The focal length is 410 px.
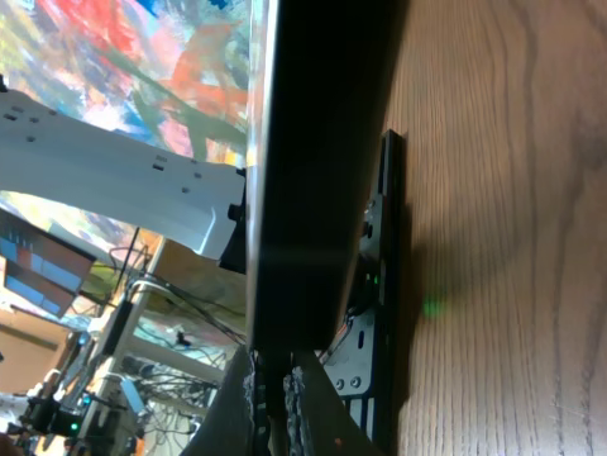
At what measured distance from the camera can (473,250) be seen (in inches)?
13.42

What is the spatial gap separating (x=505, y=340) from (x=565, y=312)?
40mm

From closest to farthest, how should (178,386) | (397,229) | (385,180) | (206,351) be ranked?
(397,229)
(385,180)
(178,386)
(206,351)

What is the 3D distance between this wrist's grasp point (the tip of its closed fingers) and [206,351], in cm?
283.6

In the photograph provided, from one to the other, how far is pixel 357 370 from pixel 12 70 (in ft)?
3.852

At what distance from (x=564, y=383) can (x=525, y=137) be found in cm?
19.4

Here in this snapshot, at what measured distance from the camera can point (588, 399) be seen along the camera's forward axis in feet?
0.760

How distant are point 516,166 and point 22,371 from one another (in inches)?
171.84

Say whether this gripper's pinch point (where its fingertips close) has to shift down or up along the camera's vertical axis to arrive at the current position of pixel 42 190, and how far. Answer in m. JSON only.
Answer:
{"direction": "up", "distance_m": 0.061}

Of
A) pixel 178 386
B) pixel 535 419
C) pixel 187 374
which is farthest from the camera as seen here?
pixel 178 386

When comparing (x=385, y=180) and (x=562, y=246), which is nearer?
(x=562, y=246)

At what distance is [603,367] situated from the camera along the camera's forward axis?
0.233 m

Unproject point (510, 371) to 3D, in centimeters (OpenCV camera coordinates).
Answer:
(12.9, 9.0, 27.1)

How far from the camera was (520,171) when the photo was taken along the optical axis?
338 millimetres

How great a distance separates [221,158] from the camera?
1.165 m

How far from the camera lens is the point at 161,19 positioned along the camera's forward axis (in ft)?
2.735

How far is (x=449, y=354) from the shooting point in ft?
1.028

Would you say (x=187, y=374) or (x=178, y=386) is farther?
(x=178, y=386)

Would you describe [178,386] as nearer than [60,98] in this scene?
No

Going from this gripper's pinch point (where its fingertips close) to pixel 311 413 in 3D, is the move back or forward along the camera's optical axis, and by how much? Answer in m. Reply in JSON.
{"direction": "back", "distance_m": 0.024}

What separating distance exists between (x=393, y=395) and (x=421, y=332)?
0.055 meters

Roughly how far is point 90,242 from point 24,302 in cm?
205.7

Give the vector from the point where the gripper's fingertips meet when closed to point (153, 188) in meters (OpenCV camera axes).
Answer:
(-0.098, -0.063, 0.192)

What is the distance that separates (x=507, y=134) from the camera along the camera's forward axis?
0.368 metres

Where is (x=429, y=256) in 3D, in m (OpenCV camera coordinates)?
(0.110, 0.025, 0.377)

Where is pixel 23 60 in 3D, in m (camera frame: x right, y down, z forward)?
(-0.714, -0.429, 0.969)

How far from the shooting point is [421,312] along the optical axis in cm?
35.4
